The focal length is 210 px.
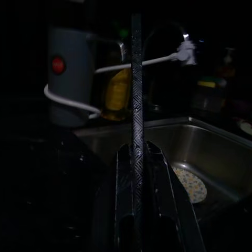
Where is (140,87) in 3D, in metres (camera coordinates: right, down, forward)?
(0.007, -0.019, 0.106)

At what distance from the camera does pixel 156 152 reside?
9.1 cm

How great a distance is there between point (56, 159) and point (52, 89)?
0.200 metres

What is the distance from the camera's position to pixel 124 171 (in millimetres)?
81

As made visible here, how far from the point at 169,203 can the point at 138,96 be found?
5.4cm

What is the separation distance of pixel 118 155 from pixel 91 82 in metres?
0.487

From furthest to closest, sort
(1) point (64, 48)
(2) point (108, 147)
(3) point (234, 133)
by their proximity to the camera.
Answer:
(3) point (234, 133)
(2) point (108, 147)
(1) point (64, 48)

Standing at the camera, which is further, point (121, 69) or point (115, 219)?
point (121, 69)

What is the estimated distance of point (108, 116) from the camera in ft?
2.171

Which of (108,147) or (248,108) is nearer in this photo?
(108,147)

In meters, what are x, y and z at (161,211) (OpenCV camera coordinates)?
(0.011, 0.026, 0.066)

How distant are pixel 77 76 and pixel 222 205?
1.901 ft

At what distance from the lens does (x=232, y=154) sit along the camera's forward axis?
0.719 metres

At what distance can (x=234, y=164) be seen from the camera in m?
0.711

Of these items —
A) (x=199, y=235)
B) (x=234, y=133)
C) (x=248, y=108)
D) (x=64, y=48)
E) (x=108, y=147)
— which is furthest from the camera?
(x=248, y=108)

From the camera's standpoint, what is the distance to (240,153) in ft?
2.297

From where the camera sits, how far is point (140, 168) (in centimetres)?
8.6

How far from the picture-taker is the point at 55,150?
0.437 m

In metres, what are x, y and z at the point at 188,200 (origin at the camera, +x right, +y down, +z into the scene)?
(0.020, 0.024, 0.071)

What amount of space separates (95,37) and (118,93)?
20.0 cm

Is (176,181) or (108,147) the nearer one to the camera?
(176,181)

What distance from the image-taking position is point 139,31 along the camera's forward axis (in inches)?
4.61

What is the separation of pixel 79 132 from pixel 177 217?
52.4 centimetres
